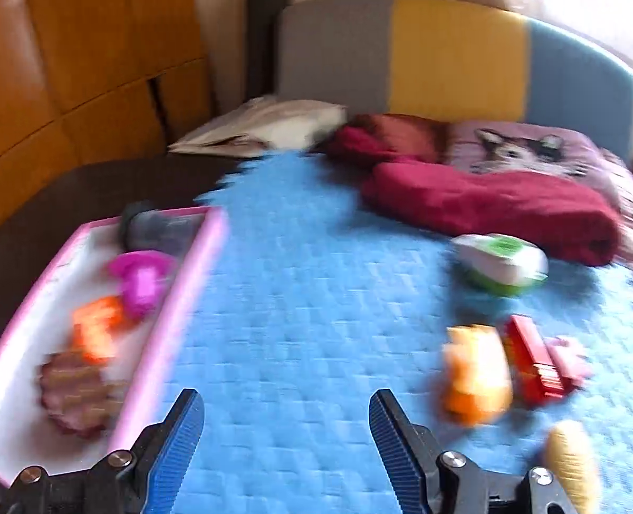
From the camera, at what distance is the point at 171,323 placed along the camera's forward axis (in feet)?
0.681

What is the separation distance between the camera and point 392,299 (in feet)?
0.828

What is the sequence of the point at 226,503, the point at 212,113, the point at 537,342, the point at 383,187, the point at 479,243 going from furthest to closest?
1. the point at 212,113
2. the point at 383,187
3. the point at 479,243
4. the point at 537,342
5. the point at 226,503

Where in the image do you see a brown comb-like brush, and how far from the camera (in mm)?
(79, 396), 144 mm

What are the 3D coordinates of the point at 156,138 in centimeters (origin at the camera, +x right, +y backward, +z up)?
(-62.0, -113.3, 49.9)

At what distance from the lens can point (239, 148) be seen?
585 mm

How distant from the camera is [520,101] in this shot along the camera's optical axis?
0.671 meters

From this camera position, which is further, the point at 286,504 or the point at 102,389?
the point at 102,389

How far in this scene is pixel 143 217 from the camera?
0.276 meters

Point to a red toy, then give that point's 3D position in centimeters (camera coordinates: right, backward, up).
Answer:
(533, 359), at (15.1, -17.9, -6.3)

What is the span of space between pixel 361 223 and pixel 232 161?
0.328 metres

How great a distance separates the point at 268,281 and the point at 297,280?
0.082 ft

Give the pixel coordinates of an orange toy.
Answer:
[475,375]

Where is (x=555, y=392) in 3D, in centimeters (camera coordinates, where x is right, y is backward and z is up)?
(16.3, -15.8, -8.0)

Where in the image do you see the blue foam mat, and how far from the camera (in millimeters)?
(309,319), 239 millimeters

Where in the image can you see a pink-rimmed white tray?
[182, 319]

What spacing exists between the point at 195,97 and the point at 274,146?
0.944 m

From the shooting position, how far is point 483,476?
6.0 centimetres

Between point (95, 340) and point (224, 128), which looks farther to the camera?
point (224, 128)

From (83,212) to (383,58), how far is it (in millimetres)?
839

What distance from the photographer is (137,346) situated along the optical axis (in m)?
0.220

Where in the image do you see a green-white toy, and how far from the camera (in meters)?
[501,261], 0.221 meters

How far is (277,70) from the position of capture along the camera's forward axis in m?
0.950
